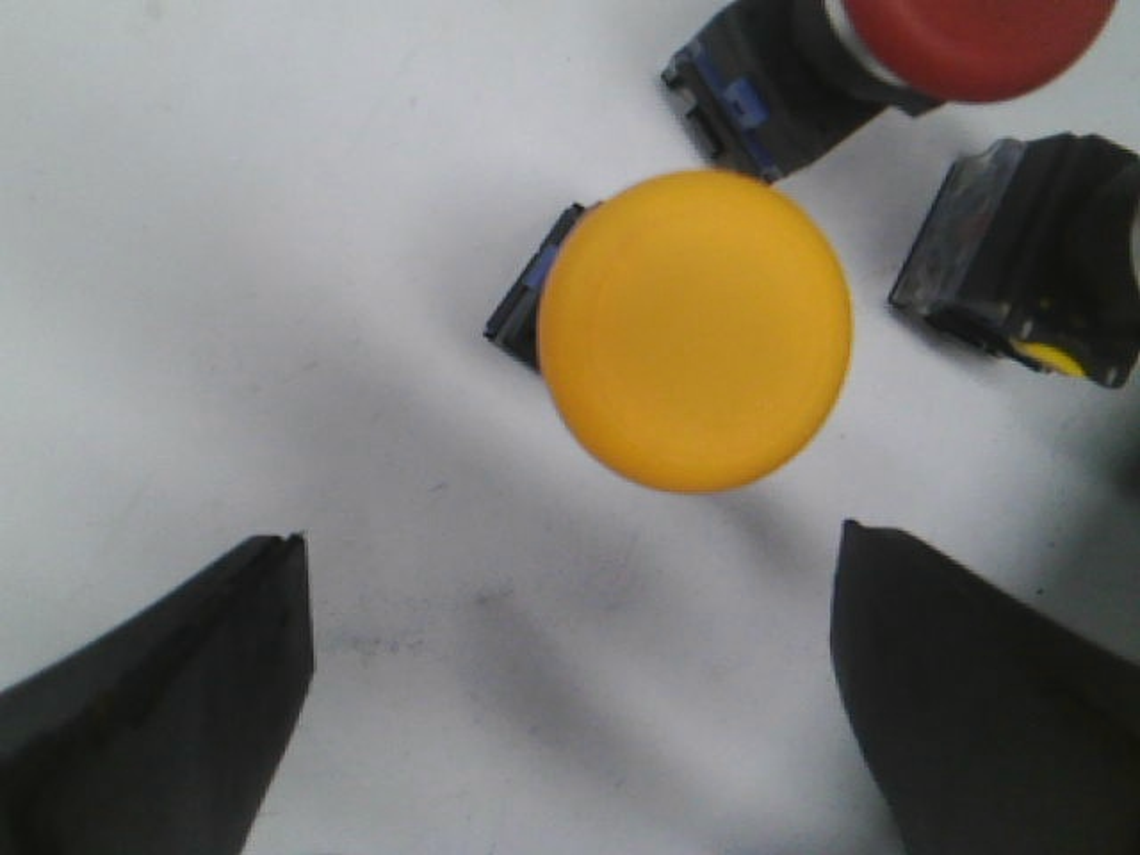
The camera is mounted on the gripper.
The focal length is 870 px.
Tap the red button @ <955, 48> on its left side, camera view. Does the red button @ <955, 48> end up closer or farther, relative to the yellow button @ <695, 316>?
farther
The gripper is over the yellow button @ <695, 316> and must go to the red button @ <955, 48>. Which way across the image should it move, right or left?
right
